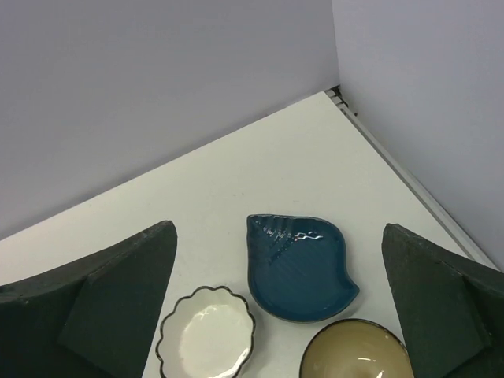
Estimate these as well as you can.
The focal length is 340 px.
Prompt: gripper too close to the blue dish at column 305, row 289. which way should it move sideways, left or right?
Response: Left.

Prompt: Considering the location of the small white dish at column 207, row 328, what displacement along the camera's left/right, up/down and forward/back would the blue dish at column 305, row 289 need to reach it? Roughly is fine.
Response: Left 14 centimeters / down 6 centimeters / forward 0 centimeters.

